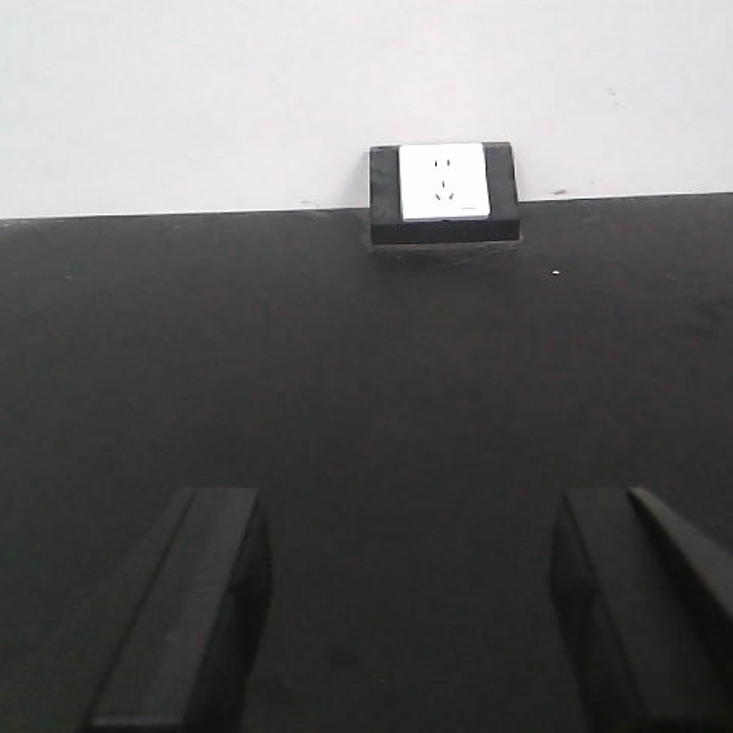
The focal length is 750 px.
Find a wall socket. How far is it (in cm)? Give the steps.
Pixel: (443, 176)
Endpoints: (401, 183), (486, 180)
Apparent span = sqrt((486 - 401)^2 + (183 - 180)^2) = 85 px
True span ≈ 8.4 cm
Distance from the camera = focal length * true span / apparent span = 750 * 8.4 / 85 = 74.1 cm
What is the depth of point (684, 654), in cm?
8.2
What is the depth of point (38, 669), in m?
0.077
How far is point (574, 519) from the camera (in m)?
0.106
